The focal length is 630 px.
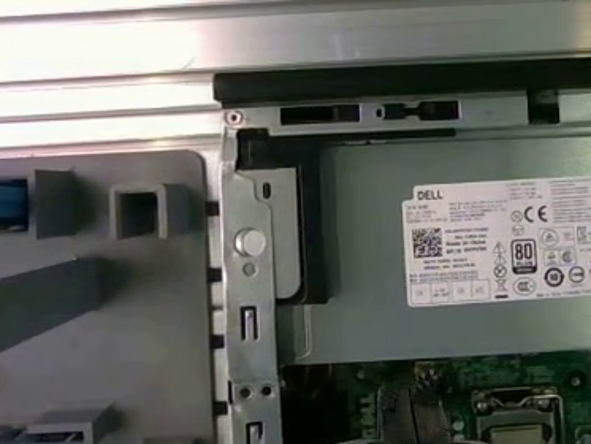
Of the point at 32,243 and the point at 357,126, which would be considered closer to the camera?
the point at 357,126

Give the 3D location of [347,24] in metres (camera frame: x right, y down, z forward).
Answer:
(0.032, -0.120, 0.371)

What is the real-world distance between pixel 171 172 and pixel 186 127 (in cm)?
2.8

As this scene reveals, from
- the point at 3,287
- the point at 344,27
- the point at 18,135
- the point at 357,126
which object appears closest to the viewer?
the point at 357,126

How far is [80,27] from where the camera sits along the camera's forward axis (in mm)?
388

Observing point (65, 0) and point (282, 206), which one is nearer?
point (282, 206)

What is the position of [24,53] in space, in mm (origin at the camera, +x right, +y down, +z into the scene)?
(-163, -103, 392)

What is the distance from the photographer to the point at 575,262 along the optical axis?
0.21m

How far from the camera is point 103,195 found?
15.23 inches

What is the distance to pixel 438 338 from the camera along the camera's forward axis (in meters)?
0.22

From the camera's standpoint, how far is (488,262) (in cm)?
21.6

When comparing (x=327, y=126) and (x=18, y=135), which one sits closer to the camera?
(x=327, y=126)

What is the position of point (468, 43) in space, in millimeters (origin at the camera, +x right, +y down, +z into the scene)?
(105, -108, 364)

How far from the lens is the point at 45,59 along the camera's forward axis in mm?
391

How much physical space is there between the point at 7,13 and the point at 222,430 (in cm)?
28.3

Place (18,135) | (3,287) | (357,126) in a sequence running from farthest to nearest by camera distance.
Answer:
(18,135)
(3,287)
(357,126)

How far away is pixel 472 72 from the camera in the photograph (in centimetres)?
20.2

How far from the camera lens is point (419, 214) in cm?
21.7

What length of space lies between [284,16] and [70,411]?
0.864 feet

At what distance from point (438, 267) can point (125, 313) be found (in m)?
0.23

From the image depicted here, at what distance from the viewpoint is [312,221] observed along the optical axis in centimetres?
21.0

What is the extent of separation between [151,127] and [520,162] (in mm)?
243

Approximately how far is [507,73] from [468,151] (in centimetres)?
3.0
